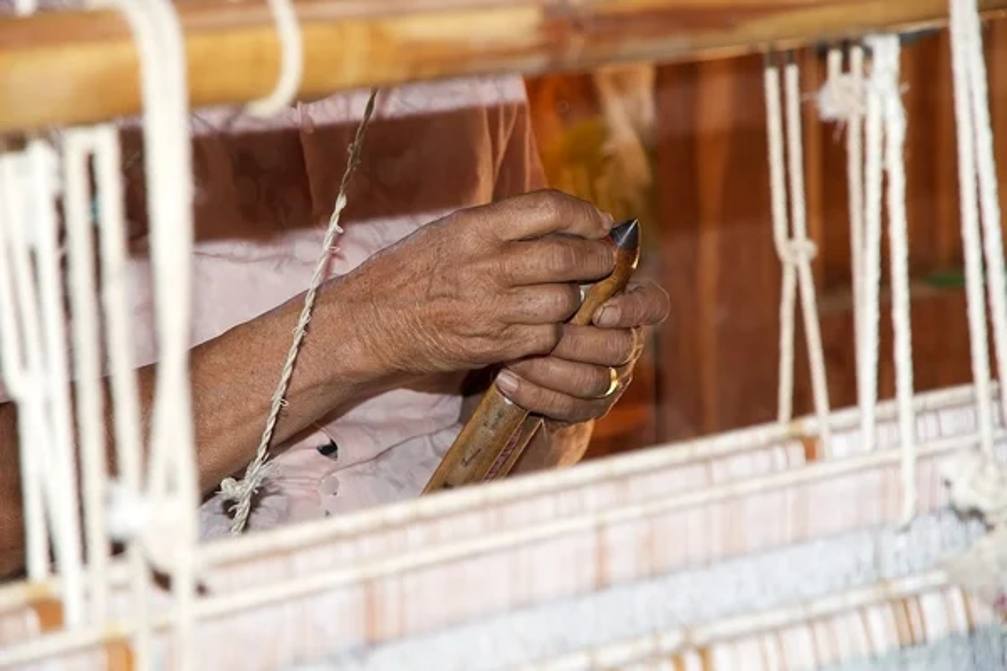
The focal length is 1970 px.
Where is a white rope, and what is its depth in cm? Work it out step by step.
Position in the image: (121, 368)
Endpoints: (106, 126), (141, 665)
Span in pixels = sqrt((141 - 106)**2 + (665 - 126)**2) = 540 px
True span ~ 27.7 cm
Distance = focal length * true span / span in pixels = 1970 * 27.7 / 540 = 101.1 cm
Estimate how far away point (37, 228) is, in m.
1.042
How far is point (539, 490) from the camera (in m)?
1.159
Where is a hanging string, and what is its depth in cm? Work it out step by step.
Position in the image: (86, 363)
Endpoints: (73, 131), (99, 621)
Span in pixels = sqrt((99 - 73)**2 + (621 - 131)**2) = 491 px
True span ~ 25.5 cm
Distance = focal length * true span / span in pixels = 1970 * 25.5 / 491 = 102.3 cm
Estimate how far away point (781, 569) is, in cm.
117.8
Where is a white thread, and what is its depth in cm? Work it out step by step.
Position in the image: (897, 247)
Endpoints: (886, 36), (910, 519)
Span in pixels = sqrt((910 - 886)**2 + (519 - 36)**2) = 484 px
True span ~ 28.8 cm
Distance = focal length * true span / span in pixels = 1970 * 28.8 / 484 = 117.2 cm
